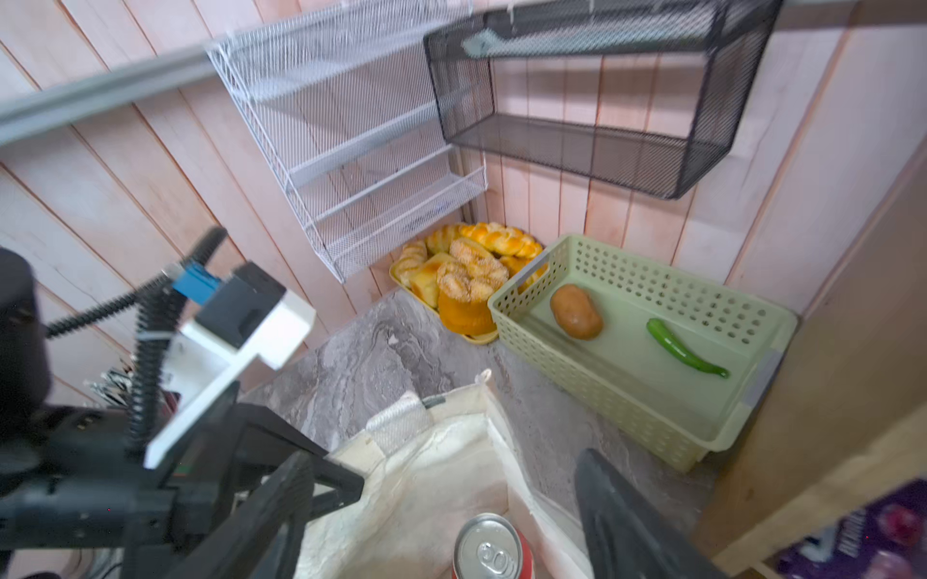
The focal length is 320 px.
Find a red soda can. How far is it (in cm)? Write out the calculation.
Position in the image: (490, 547)
Endpoints: (455, 546), (529, 546)
Apparent span = 529 - 455 = 74 px
Physical span: about 5.8 cm
Distance = focal length * physical span / apparent span = 320 * 5.8 / 74 = 25.1 cm
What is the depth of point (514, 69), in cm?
50.7
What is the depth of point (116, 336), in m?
0.470
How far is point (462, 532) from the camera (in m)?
0.263
